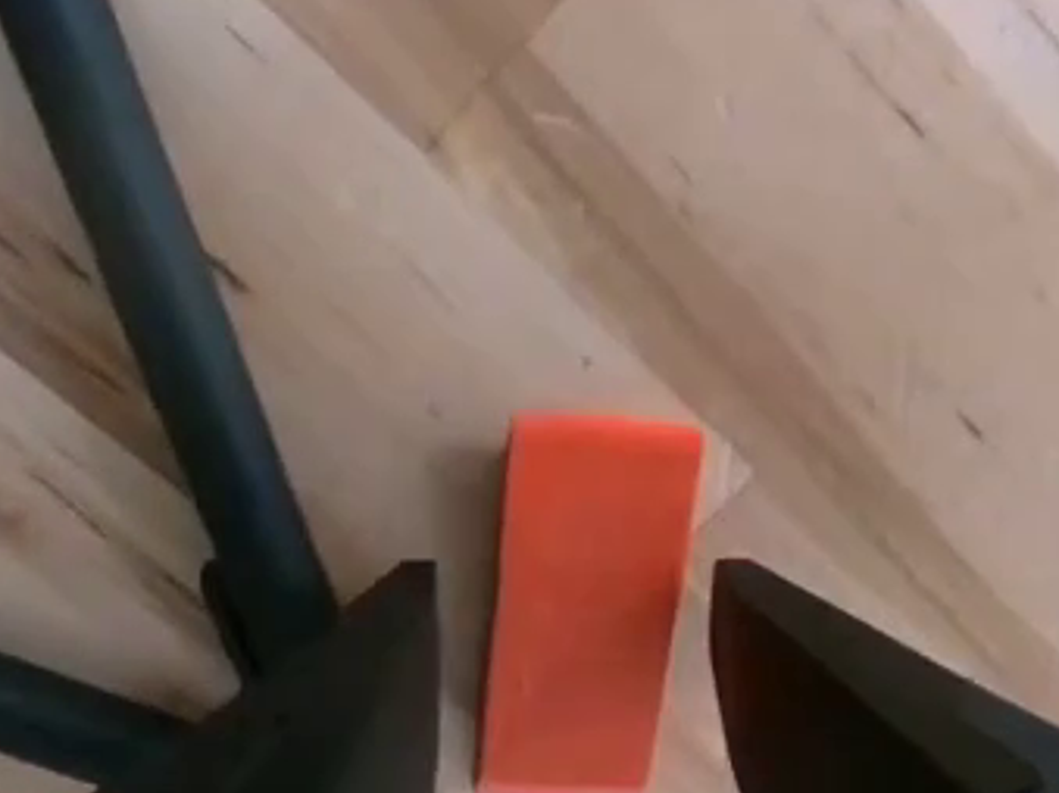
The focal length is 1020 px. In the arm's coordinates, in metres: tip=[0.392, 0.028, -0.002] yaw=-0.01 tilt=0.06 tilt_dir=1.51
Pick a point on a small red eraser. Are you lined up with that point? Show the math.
Small red eraser: pixel (591, 604)
Where the gripper would land: (592, 592)
Gap right in the image: about 0.000 m
Gap up in the image: about -0.001 m
Image right, in the arm's axes = (cos(yaw), sin(yaw)) = (cos(-0.01), sin(-0.01)) = (1.000, -0.010)
Image up, in the arm's axes = (-sin(yaw), cos(yaw)) = (0.010, 1.000)
Move = gap right * image right + gap up * image up = 0.000 * (1.000, -0.010) + (-0.001) * (0.010, 1.000) = (0.000, -0.001) m
New position = tip + move = (0.392, 0.028) + (0.000, -0.001) = (0.392, 0.027) m
Length of the move = sqrt(0.000^2 + (-0.001)^2) = 0.001 m
Lined up (within 0.02 m)? 0.001 < 0.02, so yes
